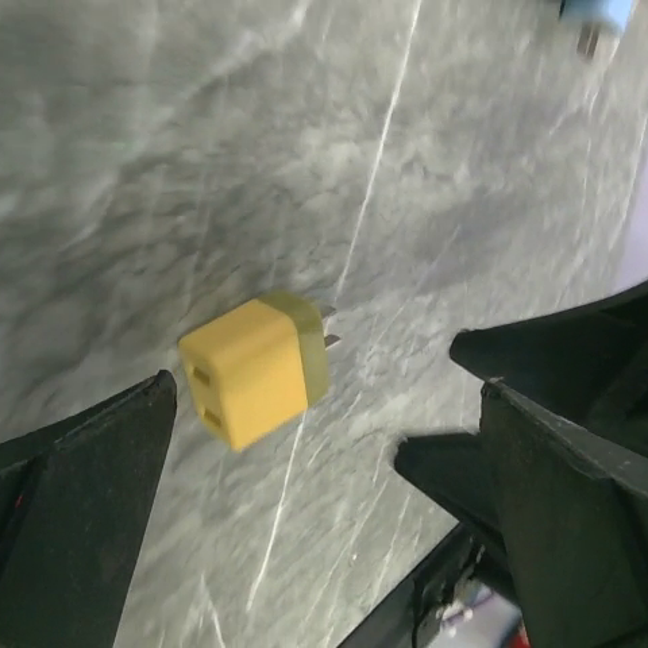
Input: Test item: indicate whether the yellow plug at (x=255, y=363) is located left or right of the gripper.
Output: left
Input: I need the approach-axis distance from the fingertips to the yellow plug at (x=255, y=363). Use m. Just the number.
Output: 0.02
